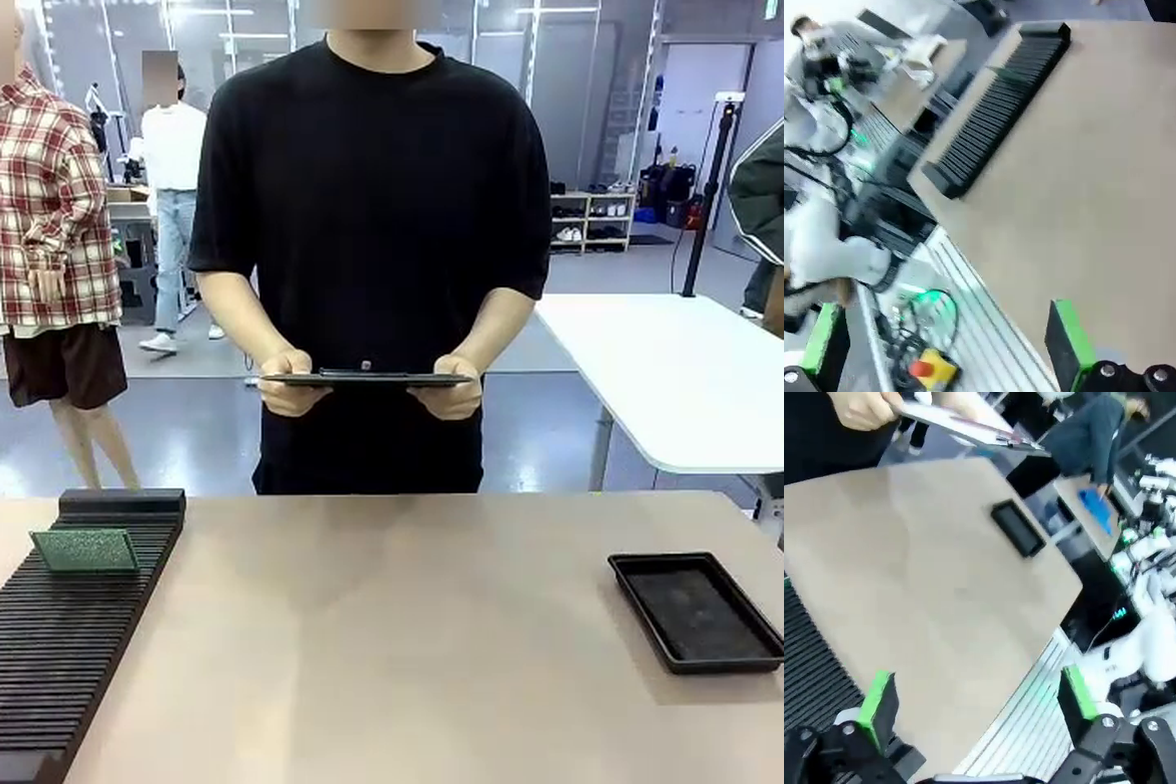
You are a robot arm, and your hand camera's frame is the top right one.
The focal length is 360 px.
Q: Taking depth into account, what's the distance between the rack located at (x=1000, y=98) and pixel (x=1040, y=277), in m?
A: 0.470 metres
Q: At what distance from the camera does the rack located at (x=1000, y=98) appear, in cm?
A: 84.2 centimetres
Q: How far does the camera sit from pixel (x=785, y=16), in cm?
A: 372.6 centimetres
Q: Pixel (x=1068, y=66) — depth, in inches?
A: 29.1 inches
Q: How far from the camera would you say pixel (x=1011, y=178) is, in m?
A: 0.710 metres
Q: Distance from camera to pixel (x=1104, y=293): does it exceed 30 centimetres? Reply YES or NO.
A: YES
